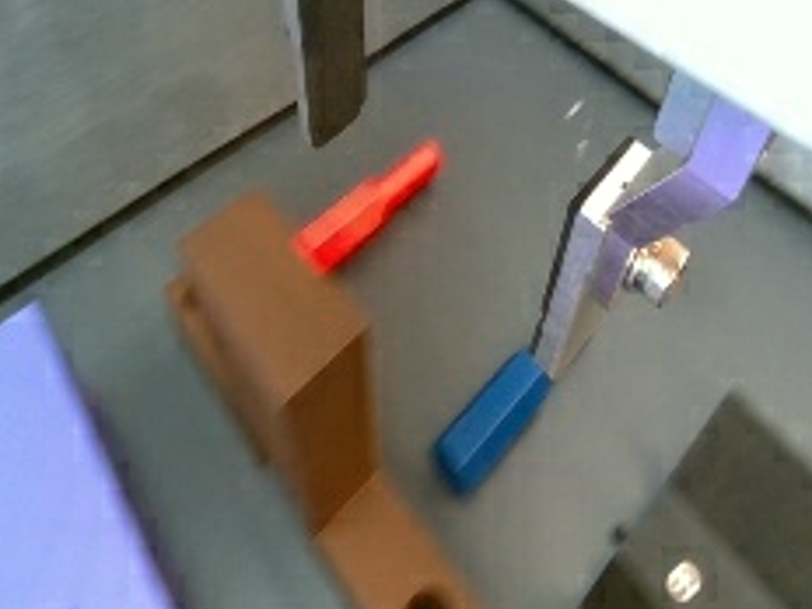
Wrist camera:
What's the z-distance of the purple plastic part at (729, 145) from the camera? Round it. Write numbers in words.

nine centimetres

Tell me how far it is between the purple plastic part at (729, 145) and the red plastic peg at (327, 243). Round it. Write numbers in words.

twenty-one centimetres

